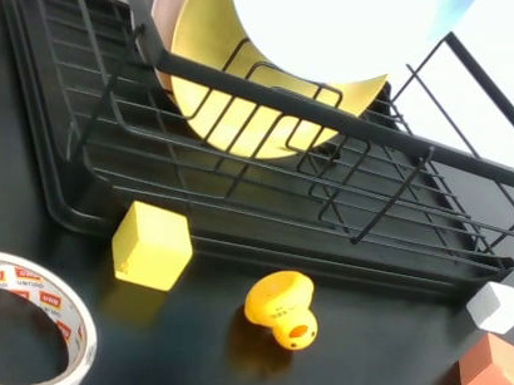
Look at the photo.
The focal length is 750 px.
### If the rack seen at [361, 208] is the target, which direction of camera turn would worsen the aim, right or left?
Left.

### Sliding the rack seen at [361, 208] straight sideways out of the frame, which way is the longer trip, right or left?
Left.

